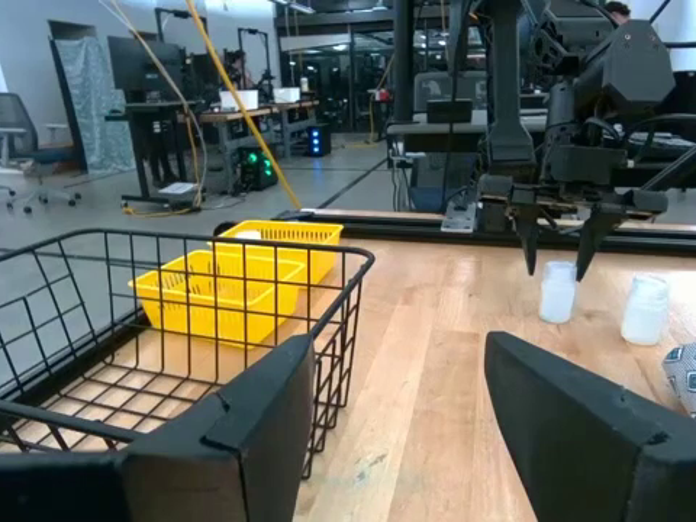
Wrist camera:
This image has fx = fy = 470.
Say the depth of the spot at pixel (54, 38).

495cm

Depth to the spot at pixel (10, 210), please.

407cm

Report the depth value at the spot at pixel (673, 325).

49cm

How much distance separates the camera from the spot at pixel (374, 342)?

48cm

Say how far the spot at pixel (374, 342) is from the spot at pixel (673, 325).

32cm

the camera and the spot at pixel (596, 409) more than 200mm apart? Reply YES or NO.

NO

